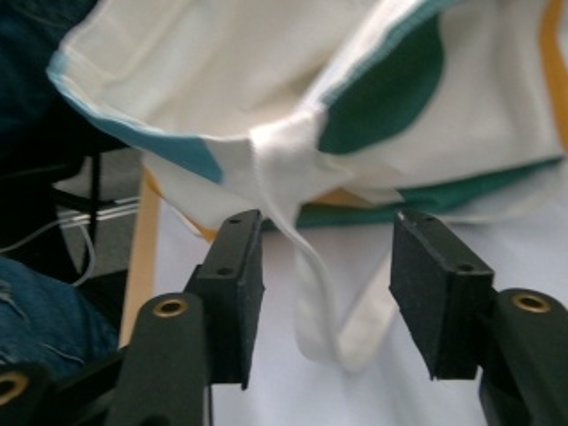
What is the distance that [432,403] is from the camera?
208mm

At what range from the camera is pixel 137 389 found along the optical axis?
0.05 m

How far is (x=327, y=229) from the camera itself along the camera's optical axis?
12.05 inches

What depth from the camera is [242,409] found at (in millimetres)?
221

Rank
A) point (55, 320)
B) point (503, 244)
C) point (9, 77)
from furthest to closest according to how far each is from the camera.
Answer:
point (9, 77) → point (55, 320) → point (503, 244)

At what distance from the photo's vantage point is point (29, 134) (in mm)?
399

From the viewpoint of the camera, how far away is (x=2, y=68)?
348 millimetres

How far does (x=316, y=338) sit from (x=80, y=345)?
193mm

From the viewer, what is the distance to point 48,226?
0.46 m

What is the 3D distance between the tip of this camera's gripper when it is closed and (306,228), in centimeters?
19.7

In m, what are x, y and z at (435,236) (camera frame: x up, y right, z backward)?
(-0.005, 0.034, -0.085)

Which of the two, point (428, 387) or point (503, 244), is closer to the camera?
point (428, 387)

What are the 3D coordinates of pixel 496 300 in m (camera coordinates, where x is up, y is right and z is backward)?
(-0.016, 0.038, -0.067)

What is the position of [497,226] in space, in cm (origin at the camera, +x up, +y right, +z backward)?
(-1.0, 16.0, -28.3)

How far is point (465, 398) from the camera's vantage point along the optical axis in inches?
8.16

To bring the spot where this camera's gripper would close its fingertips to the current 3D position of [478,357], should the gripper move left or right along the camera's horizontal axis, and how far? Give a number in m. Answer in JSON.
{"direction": "right", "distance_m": 0.025}

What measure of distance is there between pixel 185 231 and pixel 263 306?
106 mm

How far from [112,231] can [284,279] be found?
128.5cm

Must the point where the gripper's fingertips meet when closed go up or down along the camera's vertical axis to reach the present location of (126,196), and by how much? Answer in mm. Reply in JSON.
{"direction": "up", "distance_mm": 74}

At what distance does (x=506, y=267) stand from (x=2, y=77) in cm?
44.5

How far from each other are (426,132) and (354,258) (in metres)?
0.10

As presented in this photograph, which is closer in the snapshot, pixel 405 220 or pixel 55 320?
pixel 405 220

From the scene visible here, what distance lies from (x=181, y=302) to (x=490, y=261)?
0.26 metres

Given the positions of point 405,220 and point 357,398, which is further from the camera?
point 357,398

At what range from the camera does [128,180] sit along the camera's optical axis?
161.3 cm

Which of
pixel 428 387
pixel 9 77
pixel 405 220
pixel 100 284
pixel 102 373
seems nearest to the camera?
pixel 102 373

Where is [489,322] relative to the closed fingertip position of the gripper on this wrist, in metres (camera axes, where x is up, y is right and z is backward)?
(-0.013, 0.024, 0.044)
